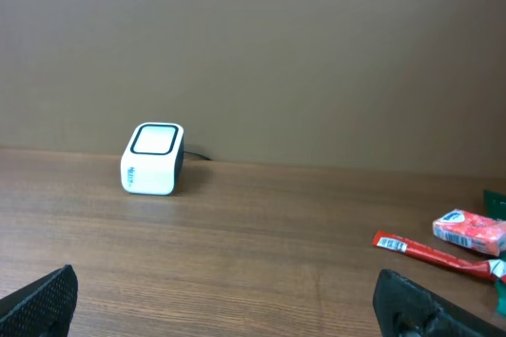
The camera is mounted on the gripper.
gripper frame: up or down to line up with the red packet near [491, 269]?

Go down.

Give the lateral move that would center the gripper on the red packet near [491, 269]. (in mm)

It's 294 mm right.

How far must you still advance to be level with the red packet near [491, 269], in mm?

Close to 193 mm.

